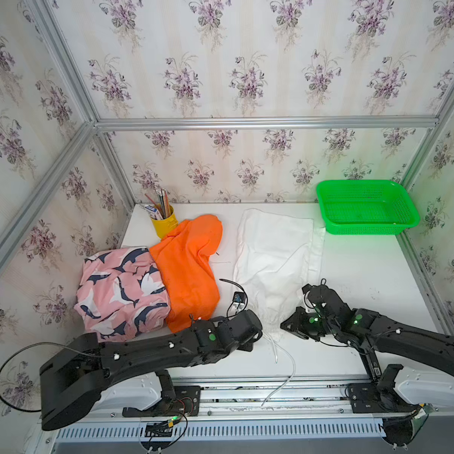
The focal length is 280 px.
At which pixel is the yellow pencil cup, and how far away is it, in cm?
(163, 227), 105.4 cm
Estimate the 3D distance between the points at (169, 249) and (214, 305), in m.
0.266
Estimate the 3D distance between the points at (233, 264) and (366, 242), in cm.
52.6
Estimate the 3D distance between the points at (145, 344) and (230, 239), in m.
0.633
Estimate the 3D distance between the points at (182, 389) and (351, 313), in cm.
50.4
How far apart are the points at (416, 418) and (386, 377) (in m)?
0.171
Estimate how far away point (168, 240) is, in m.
1.029
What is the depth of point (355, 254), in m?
1.070
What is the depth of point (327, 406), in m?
0.741
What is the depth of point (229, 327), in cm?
62.0
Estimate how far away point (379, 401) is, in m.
0.732
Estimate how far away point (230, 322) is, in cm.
62.5
